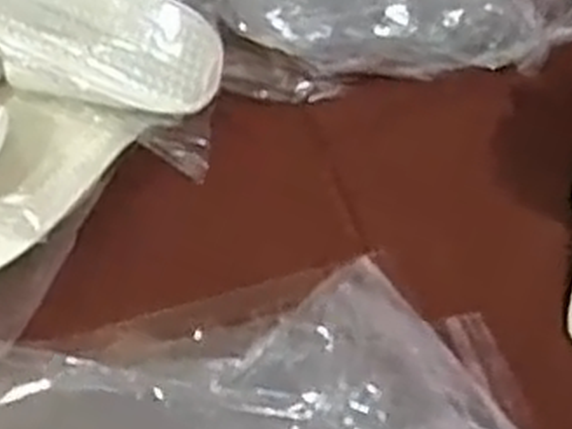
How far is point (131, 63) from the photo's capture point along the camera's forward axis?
64.3 cm

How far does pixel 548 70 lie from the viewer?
2.606 feet

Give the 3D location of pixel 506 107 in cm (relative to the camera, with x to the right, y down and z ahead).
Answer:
(15.9, -7.8, 76.4)

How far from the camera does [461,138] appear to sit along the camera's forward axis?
0.75m

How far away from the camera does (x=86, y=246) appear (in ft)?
2.23

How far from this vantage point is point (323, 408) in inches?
20.03

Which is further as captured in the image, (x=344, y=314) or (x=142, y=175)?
(x=142, y=175)

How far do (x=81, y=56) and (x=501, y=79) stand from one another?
322mm

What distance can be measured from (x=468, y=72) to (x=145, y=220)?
268 mm

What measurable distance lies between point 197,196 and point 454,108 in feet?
0.66

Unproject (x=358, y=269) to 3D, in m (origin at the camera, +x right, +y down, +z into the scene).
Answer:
(0.037, 0.028, 0.548)

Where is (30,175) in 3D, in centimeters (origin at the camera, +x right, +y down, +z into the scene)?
(-14.2, -2.2, 57.8)

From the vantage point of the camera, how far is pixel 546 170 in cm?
71.9

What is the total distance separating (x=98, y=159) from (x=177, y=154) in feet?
0.15

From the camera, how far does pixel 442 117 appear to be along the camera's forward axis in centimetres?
76.0

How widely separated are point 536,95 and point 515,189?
3.67 inches

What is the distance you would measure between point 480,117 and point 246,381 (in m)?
0.33

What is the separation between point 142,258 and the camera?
2.271 feet

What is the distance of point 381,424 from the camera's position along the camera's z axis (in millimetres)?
501
